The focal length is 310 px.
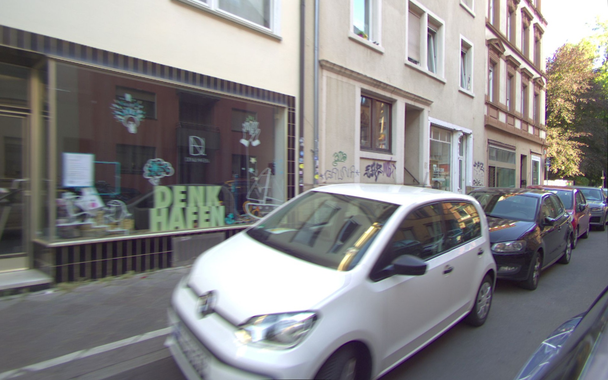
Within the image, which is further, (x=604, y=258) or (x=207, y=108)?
(x=604, y=258)

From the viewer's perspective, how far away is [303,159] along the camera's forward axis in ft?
22.0

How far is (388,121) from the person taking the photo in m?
9.45

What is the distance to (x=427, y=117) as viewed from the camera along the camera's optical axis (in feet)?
33.8

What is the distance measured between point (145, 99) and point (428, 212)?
4.54m

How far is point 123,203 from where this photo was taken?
4559mm

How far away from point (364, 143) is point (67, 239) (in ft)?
22.5

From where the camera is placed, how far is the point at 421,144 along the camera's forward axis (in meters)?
10.3

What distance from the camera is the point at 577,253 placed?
7.05 meters

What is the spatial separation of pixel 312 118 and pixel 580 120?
43.5 m

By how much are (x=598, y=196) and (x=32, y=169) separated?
16.5 metres

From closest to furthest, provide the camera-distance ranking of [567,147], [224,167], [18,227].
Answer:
[224,167] → [18,227] → [567,147]

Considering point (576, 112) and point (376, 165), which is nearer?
point (376, 165)

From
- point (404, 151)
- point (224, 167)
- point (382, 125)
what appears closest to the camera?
point (224, 167)

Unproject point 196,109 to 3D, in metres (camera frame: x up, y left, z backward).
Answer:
(1.36, 1.91, -5.78)

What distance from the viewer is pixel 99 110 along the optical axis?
471cm

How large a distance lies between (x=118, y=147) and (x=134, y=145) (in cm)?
22

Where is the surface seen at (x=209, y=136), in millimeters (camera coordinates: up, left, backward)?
(909, 1709, -5931)

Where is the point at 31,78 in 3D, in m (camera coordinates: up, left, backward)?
(1.45, 3.75, -4.39)

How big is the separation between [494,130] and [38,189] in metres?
16.1

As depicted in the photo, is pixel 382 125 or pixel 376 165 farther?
pixel 382 125

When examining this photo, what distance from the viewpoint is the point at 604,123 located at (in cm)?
3104

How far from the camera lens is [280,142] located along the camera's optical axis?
6.64 meters
